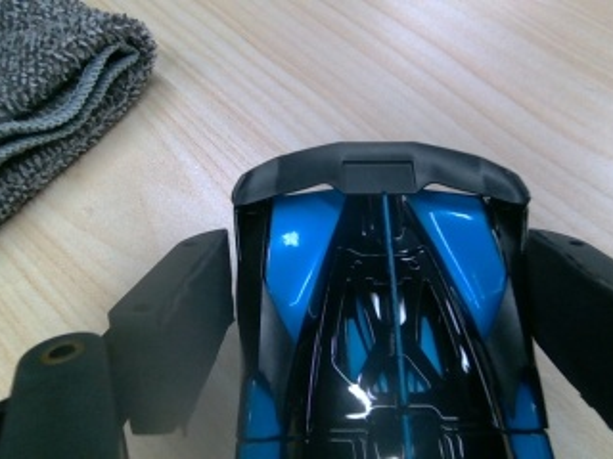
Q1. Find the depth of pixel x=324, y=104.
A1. 15.0 cm

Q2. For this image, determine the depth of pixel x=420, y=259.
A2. 7.8 cm

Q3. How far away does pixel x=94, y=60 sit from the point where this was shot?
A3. 13.6 cm

